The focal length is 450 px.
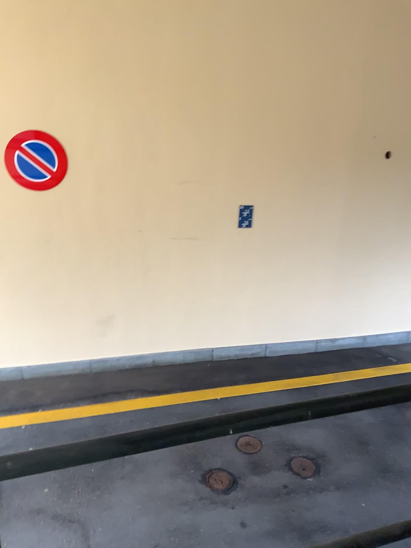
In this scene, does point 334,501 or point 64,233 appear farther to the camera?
point 64,233

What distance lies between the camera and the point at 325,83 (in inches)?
166

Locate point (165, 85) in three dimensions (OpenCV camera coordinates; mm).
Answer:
(-341, -1559, 3873)

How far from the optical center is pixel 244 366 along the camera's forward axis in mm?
4770

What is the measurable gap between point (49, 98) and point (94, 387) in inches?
102

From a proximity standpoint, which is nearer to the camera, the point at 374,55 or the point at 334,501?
the point at 334,501

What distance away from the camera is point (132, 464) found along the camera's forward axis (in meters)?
3.37

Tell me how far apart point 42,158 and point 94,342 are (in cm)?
179

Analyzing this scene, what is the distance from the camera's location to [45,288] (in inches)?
164

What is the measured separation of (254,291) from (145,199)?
1.49m

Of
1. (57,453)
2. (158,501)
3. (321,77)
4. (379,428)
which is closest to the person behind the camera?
(57,453)

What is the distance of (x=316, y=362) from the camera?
4848 mm

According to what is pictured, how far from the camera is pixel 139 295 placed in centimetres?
442

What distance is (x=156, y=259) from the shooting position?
435 centimetres

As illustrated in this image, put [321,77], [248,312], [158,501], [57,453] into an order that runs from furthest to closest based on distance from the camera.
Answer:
[248,312], [321,77], [158,501], [57,453]

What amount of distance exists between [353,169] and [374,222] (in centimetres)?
64

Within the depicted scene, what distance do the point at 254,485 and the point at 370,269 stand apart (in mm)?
2724

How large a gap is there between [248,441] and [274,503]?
63cm

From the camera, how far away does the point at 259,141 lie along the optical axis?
423cm

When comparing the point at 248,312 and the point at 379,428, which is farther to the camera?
the point at 248,312

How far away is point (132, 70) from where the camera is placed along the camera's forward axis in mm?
3770

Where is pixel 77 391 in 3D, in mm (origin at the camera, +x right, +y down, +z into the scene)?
(-1180, 1145, 4191)

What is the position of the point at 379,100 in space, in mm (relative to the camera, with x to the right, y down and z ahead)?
(1697, -1630, 4414)
